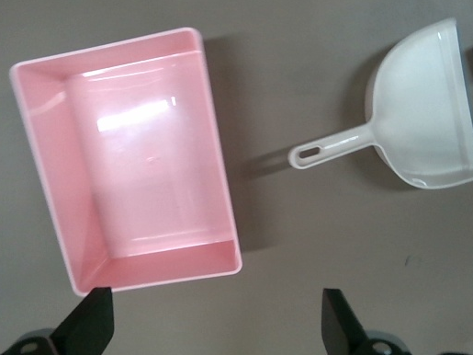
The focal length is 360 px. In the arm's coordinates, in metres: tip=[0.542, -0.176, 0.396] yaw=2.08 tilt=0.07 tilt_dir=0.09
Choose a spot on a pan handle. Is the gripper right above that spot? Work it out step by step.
Pan handle: pixel (321, 150)
Going straight down, the gripper lands at: (241, 175)
Error right in the picture ≈ 0.113 m
Error up in the picture ≈ 0.042 m
Picture right, in the arm's axes = (cos(yaw), sin(yaw)) = (cos(2.08), sin(2.08)) = (-0.487, 0.873)
Picture up, in the arm's axes = (-sin(yaw), cos(yaw)) = (-0.873, -0.487)
Move = error right × picture right + error up × picture up = 0.113 × (-0.487, 0.873) + 0.042 × (-0.873, -0.487) = (-0.092, 0.078) m
Target = tip + move = (0.542, -0.176) + (-0.092, 0.078) = (0.450, -0.098) m
Length of the move = √((-0.092)² + 0.078²) = 0.121 m
Lined up (within 0.02 m)? 0.121 ≥ 0.02, so no
